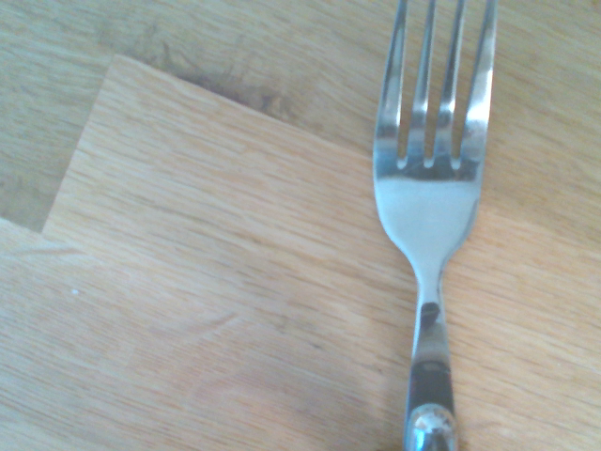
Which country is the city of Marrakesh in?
Marrakesh is in Morocco.
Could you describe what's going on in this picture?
A shiny metal fork lies on a light wooden surface, with its four tines pointing toward the top of the photo. Its handle runs off the bottom edge, and the rest of the surface is mostly bare.
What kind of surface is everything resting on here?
It is a light brown wooden surface with visible grain and seams between the pieces.
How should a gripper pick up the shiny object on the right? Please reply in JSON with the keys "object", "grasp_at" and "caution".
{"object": "metal fork", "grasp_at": "the narrow neck or handle, closing from both sides", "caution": "avoid the pointed tines and grip firmly because the polished metal may slip"}
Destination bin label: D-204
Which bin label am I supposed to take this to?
It should go to the bin labelled D-204.
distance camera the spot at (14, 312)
0.141 m
